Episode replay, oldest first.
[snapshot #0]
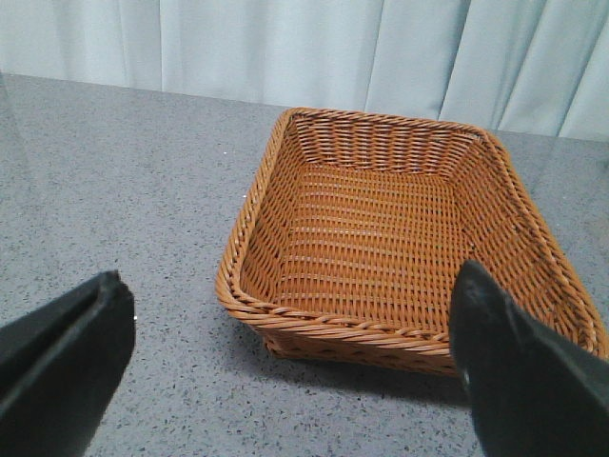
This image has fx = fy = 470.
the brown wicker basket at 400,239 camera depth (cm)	43.7
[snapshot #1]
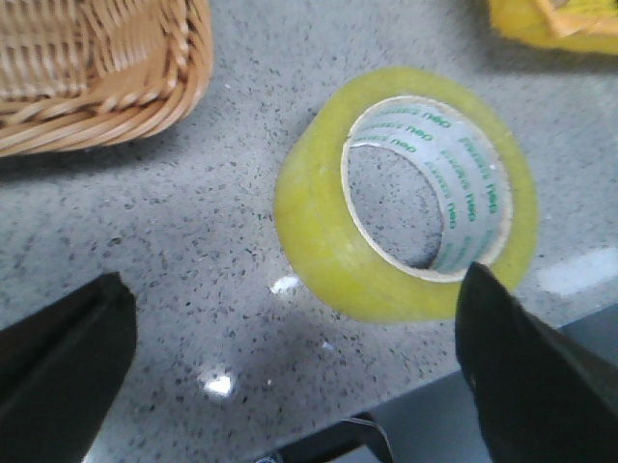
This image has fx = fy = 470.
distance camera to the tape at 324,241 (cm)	17.7
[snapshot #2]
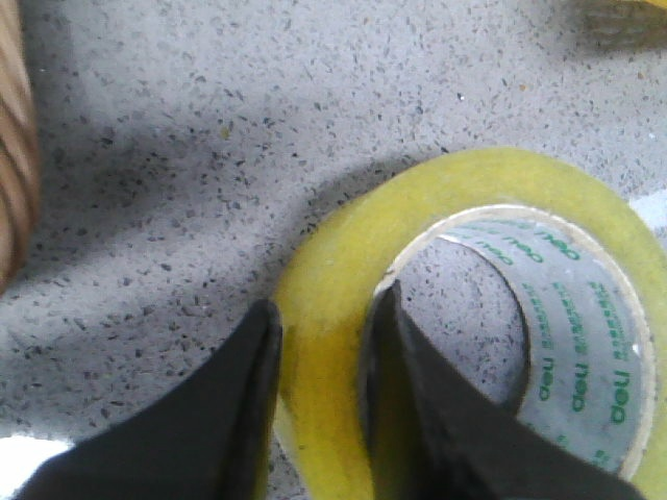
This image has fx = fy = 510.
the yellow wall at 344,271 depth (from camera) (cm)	11.4
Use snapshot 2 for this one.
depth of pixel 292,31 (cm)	16.8
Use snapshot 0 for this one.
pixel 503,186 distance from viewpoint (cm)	43.7
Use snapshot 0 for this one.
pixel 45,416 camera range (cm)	7.1
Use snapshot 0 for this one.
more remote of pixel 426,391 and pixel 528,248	pixel 528,248
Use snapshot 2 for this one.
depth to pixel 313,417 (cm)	11.0
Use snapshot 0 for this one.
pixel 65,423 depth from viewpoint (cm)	7.6
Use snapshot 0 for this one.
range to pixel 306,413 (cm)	29.1
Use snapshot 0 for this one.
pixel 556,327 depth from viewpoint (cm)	30.6
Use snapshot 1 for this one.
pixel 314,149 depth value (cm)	18.3
